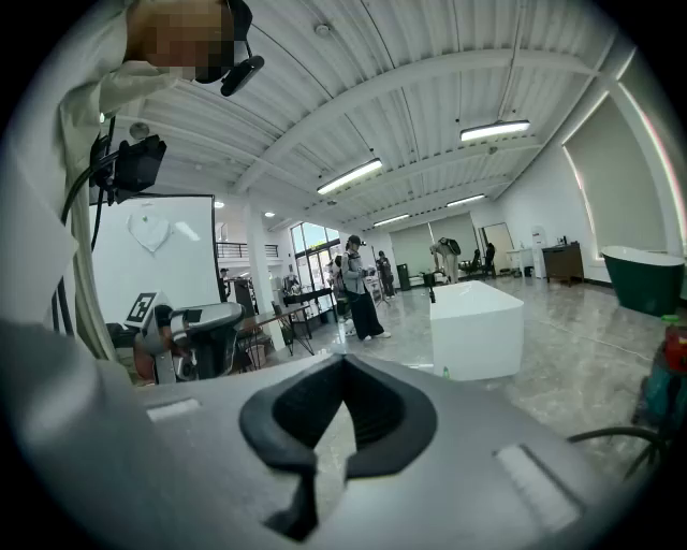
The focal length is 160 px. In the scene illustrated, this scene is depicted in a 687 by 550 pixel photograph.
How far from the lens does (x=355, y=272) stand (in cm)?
212.6

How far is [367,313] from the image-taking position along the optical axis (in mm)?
2222

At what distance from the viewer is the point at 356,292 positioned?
7.142 ft
